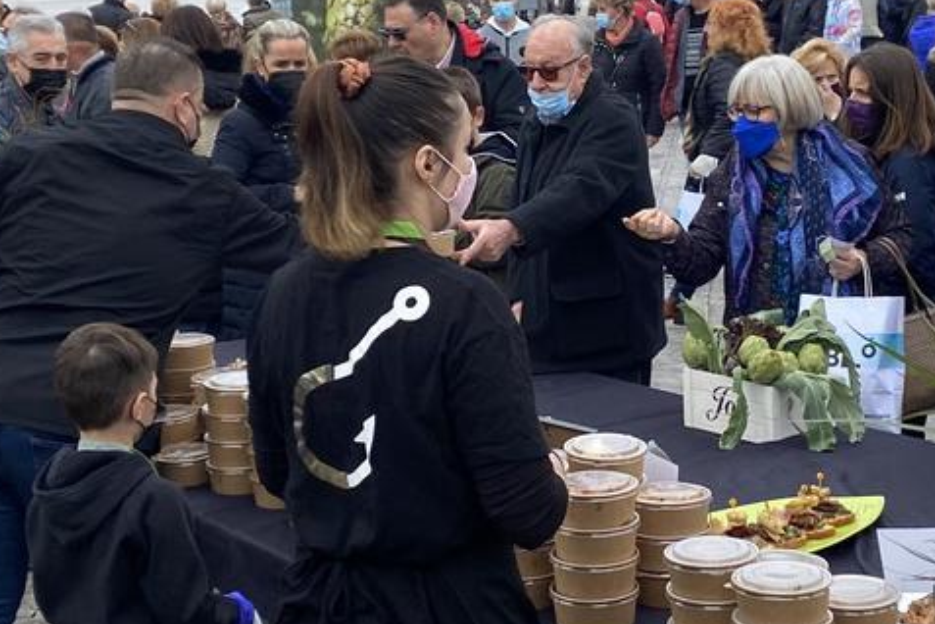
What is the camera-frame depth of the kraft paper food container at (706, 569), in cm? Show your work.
Edge pixels: (664, 551), (759, 551)
Real size across the view ≈ 14.6 cm
Apparent size = 759 - 664 = 95 px
Focal length ≈ 1870 px
Depth = focal length × real size / apparent size = 1870 × 14.6 / 95 = 287.4 cm
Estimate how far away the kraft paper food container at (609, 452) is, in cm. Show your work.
Edge pixels: (561, 448), (647, 456)
Real size across the view ≈ 15.6 cm
Apparent size = √((647 - 561)² + (456 - 448)²) = 86 px
Depth = focal length × real size / apparent size = 1870 × 15.6 / 86 = 339.2 cm
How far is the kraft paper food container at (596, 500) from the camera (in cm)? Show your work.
Edge pixels: (566, 491), (639, 491)
Real size across the view ≈ 12.2 cm
Apparent size = 639 - 566 = 73 px
Depth = focal length × real size / apparent size = 1870 × 12.2 / 73 = 312.5 cm
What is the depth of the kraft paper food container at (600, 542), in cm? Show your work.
Edge pixels: (551, 547), (638, 547)
Real size across the view ≈ 14.4 cm
Apparent size = 638 - 551 = 87 px
Depth = focal length × real size / apparent size = 1870 × 14.4 / 87 = 309.5 cm
